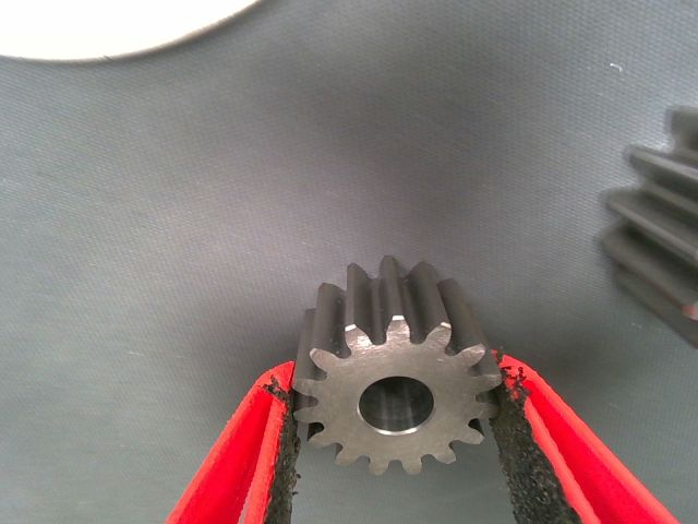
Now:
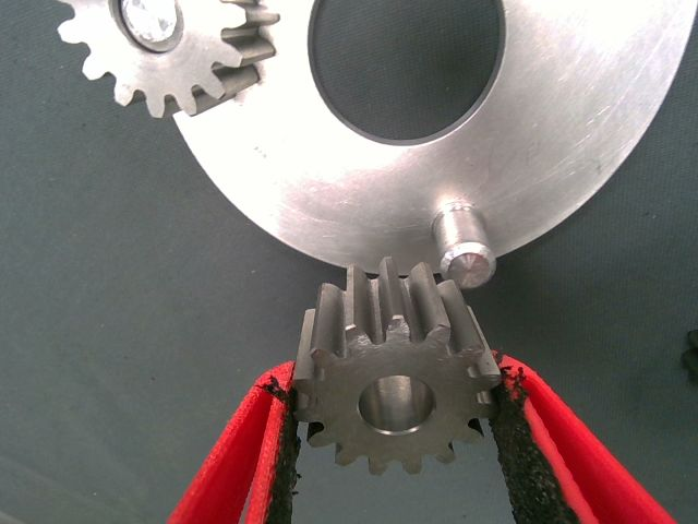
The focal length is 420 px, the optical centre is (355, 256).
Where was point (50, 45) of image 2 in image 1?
out of view
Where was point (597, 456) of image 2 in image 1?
on the gripper
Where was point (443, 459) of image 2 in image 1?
on the gripper
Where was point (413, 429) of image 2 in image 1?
moved
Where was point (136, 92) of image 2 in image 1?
out of view
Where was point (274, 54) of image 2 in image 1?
out of view
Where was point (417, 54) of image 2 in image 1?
out of view
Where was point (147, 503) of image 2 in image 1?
out of view
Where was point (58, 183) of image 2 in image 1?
out of view
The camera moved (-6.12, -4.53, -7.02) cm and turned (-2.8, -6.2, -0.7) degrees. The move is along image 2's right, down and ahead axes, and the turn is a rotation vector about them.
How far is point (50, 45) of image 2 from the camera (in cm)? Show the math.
In image 1: out of view, so can't triangulate
Estimated depth: about 12.3 cm
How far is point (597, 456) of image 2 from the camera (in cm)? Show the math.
In image 1: it moves with the camera, so can't triangulate
Estimated depth: about 6.3 cm
